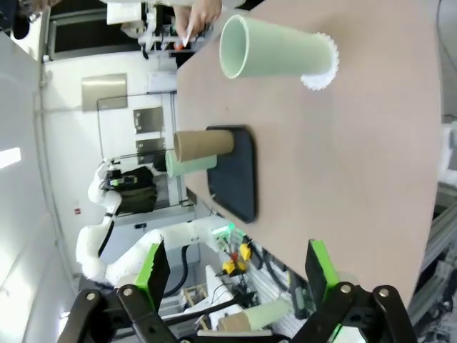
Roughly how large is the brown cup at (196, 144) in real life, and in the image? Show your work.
Physical span ≈ 16.7 cm
Edges: (174, 147), (234, 141)
Span in the image = sqrt((234 - 174)^2 + (147 - 141)^2) = 60 px
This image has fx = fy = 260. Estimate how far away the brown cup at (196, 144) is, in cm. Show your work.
Depth = focal length * physical span / span in the image = 260 * 16.7 / 60 = 72.4 cm
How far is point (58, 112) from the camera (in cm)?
362.3
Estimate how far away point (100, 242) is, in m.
1.134
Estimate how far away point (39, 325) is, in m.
2.112
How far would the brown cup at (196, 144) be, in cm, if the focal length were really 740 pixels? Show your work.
Depth = focal length * physical span / span in the image = 740 * 16.7 / 60 = 206.0 cm
